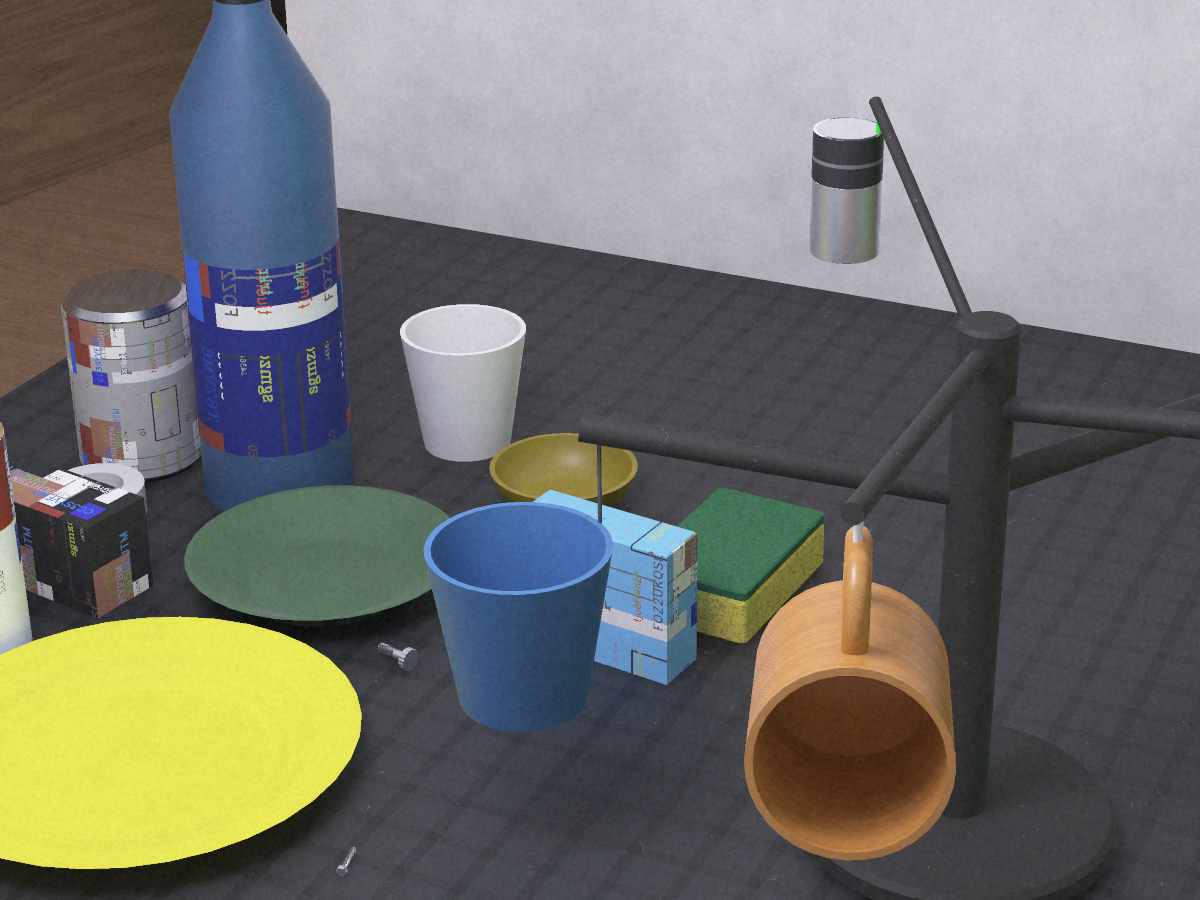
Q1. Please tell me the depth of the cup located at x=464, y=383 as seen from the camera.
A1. 4.7 feet

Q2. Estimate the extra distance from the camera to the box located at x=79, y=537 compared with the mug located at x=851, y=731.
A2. 1.1 feet

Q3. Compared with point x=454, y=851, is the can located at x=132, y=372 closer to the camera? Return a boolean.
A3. false

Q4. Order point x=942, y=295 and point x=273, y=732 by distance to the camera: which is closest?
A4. point x=273, y=732

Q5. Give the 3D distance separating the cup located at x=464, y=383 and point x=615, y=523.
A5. 0.8 feet

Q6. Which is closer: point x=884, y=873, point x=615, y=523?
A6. point x=884, y=873

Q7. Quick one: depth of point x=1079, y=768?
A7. 3.7 feet

